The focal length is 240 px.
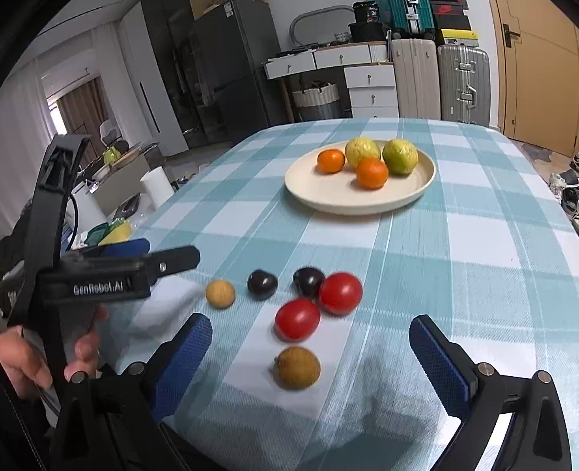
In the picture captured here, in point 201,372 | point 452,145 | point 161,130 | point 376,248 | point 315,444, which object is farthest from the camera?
point 161,130

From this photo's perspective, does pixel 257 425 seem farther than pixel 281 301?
No

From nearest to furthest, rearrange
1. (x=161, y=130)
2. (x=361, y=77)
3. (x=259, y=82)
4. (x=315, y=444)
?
1. (x=315, y=444)
2. (x=361, y=77)
3. (x=259, y=82)
4. (x=161, y=130)

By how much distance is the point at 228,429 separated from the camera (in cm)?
12.2

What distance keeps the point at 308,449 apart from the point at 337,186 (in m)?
0.292

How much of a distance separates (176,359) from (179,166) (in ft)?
9.693

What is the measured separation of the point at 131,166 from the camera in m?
1.027

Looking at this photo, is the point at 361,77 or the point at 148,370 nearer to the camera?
the point at 148,370

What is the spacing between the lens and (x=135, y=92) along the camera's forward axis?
8.173ft

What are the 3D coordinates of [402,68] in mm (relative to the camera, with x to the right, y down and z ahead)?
(709, -1123, 1187)

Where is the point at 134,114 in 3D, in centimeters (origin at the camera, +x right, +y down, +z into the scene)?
(-225.6, -175.8, 263.9)

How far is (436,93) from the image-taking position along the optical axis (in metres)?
1.180

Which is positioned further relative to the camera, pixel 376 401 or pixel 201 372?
pixel 201 372

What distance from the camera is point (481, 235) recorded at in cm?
18.9

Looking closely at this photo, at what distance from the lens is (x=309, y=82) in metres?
1.968

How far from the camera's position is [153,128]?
284.0 cm

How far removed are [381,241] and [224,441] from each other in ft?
0.718

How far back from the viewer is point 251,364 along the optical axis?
16.0cm

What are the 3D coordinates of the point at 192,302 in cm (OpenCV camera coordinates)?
(-9.9, 6.6, 22.5)

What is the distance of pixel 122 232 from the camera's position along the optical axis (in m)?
0.506

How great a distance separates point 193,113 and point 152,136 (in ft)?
3.495

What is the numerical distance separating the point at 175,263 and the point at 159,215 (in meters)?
0.317

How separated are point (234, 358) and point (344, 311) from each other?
9.3cm
